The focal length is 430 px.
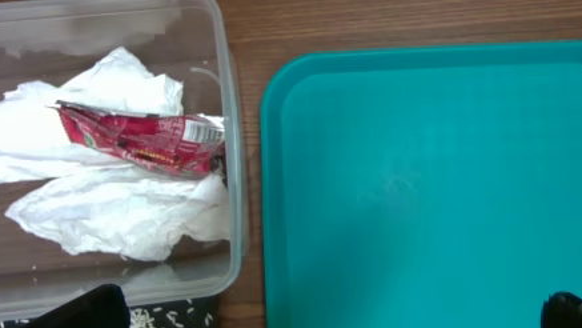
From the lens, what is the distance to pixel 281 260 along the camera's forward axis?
0.346 meters

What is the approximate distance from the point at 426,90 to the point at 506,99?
0.067 metres

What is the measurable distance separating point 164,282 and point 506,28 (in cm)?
33.1

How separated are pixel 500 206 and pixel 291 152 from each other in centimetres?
17.5

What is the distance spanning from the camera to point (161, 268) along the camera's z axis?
0.334 metres

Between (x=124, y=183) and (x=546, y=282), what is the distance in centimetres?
33.5

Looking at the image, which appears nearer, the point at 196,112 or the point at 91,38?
the point at 91,38

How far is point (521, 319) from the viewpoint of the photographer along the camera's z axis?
1.065 ft

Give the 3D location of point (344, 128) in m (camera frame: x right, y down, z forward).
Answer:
(0.044, -0.029, 0.352)

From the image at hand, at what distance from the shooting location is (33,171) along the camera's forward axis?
347 mm

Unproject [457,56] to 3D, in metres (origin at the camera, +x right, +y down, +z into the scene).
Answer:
(0.136, -0.088, 0.340)

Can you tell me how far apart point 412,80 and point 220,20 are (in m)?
0.165

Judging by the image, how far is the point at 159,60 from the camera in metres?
0.365

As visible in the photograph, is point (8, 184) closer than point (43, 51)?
No

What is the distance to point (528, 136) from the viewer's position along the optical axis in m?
0.335

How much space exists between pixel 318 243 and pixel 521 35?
245 millimetres

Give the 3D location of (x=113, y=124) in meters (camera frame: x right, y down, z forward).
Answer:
(-0.132, -0.030, 0.340)

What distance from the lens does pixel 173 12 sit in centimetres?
29.1

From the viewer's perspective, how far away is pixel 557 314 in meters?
0.085

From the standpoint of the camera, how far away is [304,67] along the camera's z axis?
1.151ft

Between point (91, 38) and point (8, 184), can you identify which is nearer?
point (91, 38)
